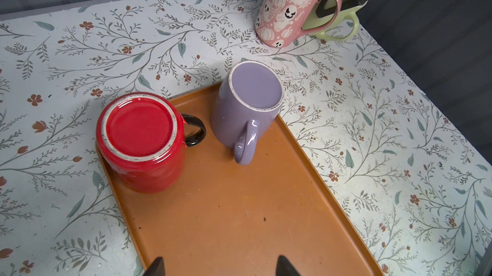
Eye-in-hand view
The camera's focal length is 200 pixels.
In which direction, rightward or leftward from the camera, would a sideways sweep of the red mug at (141, 140) bring it into contact with the purple mug at (249, 99)?
a: rightward
b: leftward
Answer: a: rightward
If I nudge the purple mug at (249, 99) away from the red mug at (141, 140), which way does it travel in the photo, left or right?
a: left
b: right
Answer: b: right
